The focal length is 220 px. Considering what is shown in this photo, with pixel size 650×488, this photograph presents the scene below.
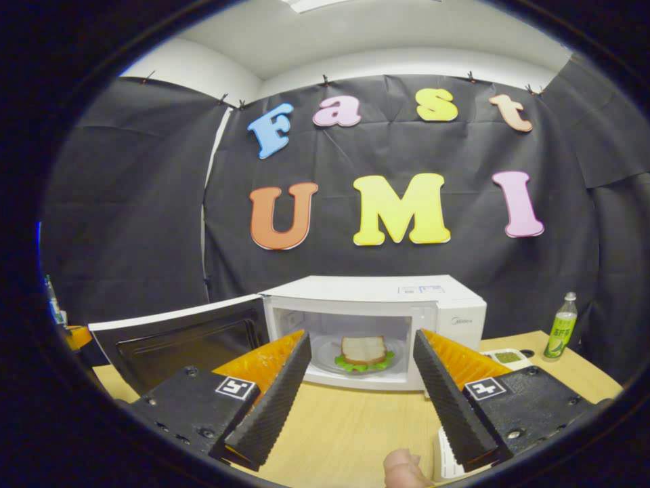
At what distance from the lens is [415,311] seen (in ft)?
1.09

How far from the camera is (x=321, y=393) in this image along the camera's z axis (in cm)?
38.1

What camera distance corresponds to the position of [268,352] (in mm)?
116

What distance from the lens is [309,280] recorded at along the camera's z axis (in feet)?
2.17

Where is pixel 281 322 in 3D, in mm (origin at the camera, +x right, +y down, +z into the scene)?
(-107, 206, 467)

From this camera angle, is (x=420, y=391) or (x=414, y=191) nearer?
(x=420, y=391)

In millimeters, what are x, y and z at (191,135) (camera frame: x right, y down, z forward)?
(-690, -602, 796)

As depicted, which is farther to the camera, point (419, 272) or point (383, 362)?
point (419, 272)

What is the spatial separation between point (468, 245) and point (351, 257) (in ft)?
1.40

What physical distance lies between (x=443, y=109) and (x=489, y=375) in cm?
105.9

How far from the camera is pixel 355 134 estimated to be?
808mm

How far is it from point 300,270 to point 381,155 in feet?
1.96

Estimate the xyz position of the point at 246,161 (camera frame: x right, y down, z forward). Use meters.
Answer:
(-0.370, -0.423, 0.884)

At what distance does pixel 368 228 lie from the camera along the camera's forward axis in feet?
2.49

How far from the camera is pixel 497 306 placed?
547 mm

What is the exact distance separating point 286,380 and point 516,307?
83.3cm

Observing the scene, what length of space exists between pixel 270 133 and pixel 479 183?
92.1 cm

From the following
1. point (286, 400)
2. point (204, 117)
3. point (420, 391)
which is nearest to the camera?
point (286, 400)

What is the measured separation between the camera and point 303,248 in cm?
81.8

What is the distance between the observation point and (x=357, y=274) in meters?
0.76

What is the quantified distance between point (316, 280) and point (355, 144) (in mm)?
632

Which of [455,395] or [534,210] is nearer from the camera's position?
[455,395]

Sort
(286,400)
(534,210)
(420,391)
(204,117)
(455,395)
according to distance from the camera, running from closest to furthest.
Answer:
(455,395), (286,400), (420,391), (534,210), (204,117)
